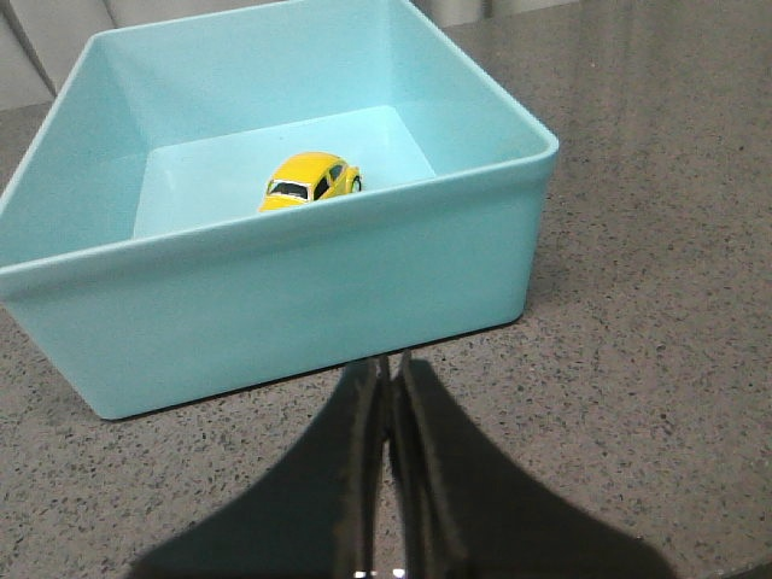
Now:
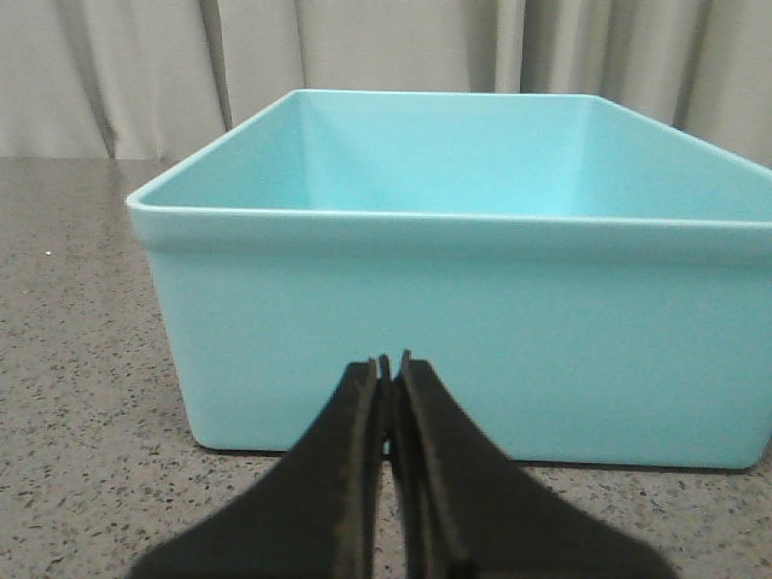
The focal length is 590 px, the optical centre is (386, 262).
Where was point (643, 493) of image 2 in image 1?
[444, 359]
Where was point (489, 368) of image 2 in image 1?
[311, 310]
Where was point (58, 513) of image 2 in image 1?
[7, 505]
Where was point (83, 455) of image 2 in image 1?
[9, 454]
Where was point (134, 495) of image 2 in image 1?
[63, 473]
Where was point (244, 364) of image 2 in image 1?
[116, 359]
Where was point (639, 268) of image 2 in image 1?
[397, 218]
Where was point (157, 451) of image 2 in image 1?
[71, 433]
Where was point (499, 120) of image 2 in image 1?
[307, 25]
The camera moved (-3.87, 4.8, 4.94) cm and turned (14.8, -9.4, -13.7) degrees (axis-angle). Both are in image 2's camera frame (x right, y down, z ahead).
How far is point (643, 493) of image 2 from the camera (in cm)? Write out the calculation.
Match in image 1: (444, 359)
Lens distortion: small
Corrected for the turn = (444, 359) rotated by (-14.8, 9.4, 13.7) degrees = (506, 556)
Disparity in x = 506 - 643 = -137 px
Pixels from centre = 506 - 386 = 120 px
Depth = (focal length · move right - pixels from centre · move ahead) / disparity = (590 · (-3.87) - 120 · 4.94) / (-137) = (-2283.3 - 592.8) / (-137) = -2876.1 / (-137) = 21.0 cm
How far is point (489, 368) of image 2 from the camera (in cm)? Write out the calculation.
Match in image 1: (311, 310)
Lens distortion: small
Corrected for the turn = (311, 310) rotated by (-14.8, 9.4, 13.7) degrees = (378, 459)
Disparity in x = 378 - 489 = -111 px
Pixels from centre = 378 - 386 = -8 px
Depth = (focal length · move right - pixels from centre · move ahead) / disparity = (590 · (-3.87) - (-8) · 4.94) / (-111) = (-2283.3 - (-39.52)) / (-111) = -2243.78 / (-111) = 20.2 cm
